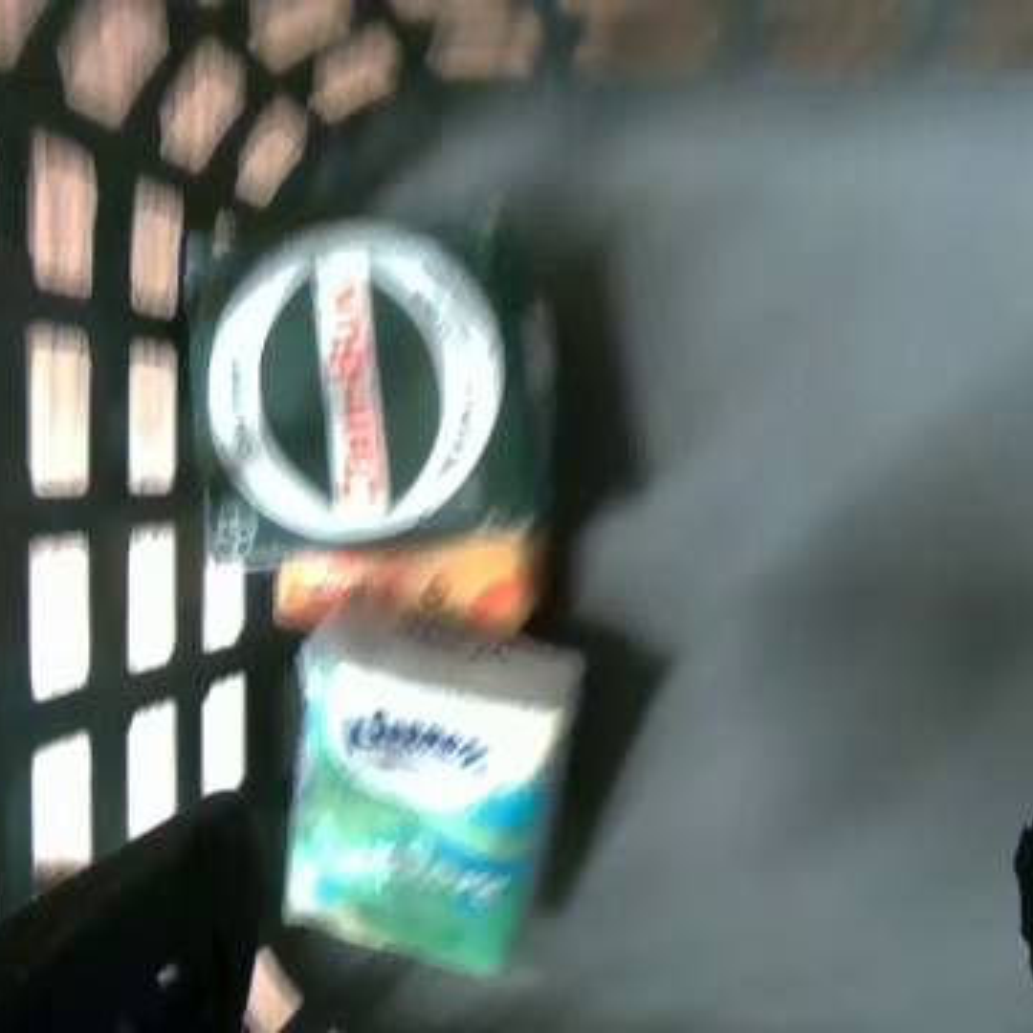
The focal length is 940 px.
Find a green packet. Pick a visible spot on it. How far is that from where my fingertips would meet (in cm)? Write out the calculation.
Where the fingertips would meet: pixel (623, 849), depth ≈ 9.5 cm
Green packet: pixel (437, 715), depth ≈ 18.6 cm
Ahead = object depth - fingertip depth = 18.6 - 9.5 = 9.1 cm
Right of the fingertips ≈ -3.8 cm
Down from the fingertips ≈ 0.5 cm
Total distance = √(ahead² + right² + down²) = √(9.1² + (-3.8)² + 0.5²) = 9.9 cm
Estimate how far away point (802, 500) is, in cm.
21.9
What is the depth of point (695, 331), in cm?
22.0
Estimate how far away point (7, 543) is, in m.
0.151
